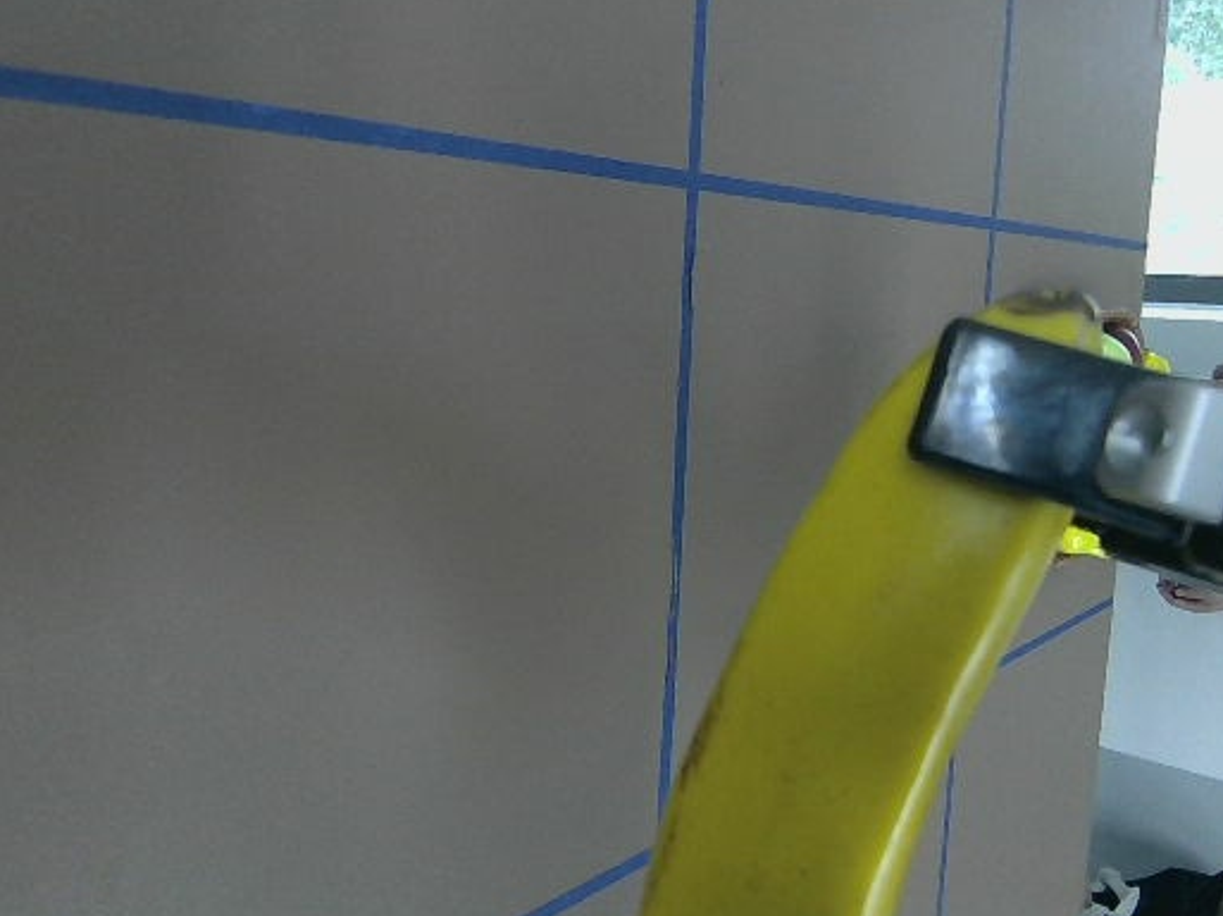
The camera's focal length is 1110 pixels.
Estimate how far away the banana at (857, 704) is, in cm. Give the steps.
Real span ≈ 3.4 cm
Edges: (733, 655), (955, 743)
Span in the image = √((955 - 733)² + (743 - 655)²) = 239 px
Depth = focal length · real span / span in the image = 1110 · 3.4 / 239 = 15.8 cm
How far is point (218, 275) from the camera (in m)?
0.421
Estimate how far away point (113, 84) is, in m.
0.384
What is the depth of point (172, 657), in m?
0.424
